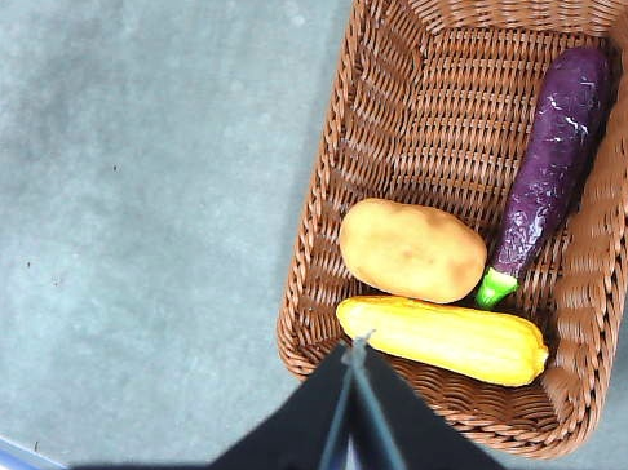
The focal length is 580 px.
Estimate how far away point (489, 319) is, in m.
0.341
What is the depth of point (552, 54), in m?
0.386
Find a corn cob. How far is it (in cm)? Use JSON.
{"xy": [443, 340], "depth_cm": 34.5}
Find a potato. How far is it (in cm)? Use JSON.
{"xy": [411, 252], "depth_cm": 33.8}
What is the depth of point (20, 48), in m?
0.561
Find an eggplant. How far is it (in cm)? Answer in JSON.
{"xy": [551, 171], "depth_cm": 34.0}
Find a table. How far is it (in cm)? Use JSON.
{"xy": [119, 168], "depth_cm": 50.3}
